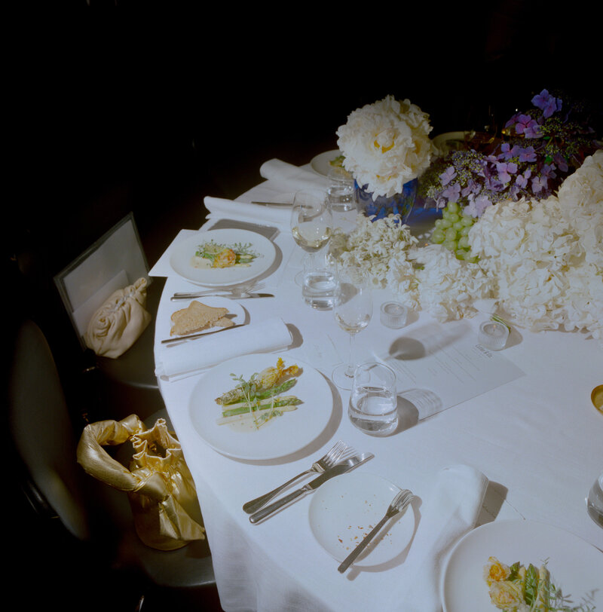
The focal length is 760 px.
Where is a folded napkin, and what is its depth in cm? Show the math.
Location: (220, 347)
Opposite edges: (155, 367), (288, 329)
Span in pixels = sqrt((288 - 155)^2 + (367 - 329)^2) = 138 px
Actual span ≈ 26.6 cm
Distance = focal length * actual span / span in pixels = 760 * 26.6 / 138 = 146.5 cm
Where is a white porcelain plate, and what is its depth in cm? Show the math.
Location: (272, 429)
Opposite edges: (189, 410), (332, 408)
Span in pixels = sqrt((332 - 189)^2 + (410 - 408)^2) = 143 px
Actual span ≈ 24.8 cm
Distance = focal length * actual span / span in pixels = 760 * 24.8 / 143 = 131.8 cm
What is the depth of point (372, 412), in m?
1.322
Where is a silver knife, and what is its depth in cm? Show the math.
Location: (310, 486)
Opposite edges: (249, 521), (370, 453)
Span in pixels = sqrt((370 - 249)^2 + (521 - 453)^2) = 139 px
Actual span ≈ 22.2 cm
Distance = focal length * actual span / span in pixels = 760 * 22.2 / 139 = 121.4 cm
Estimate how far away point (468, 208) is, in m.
1.635
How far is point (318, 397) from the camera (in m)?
1.354
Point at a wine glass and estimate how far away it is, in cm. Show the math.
Location: (351, 317)
Opposite edges: (344, 388), (356, 269)
Span in pixels = sqrt((356 - 344)^2 + (388 - 269)^2) = 120 px
Actual span ≈ 22.4 cm
Distance = focal length * actual span / span in pixels = 760 * 22.4 / 120 = 141.9 cm
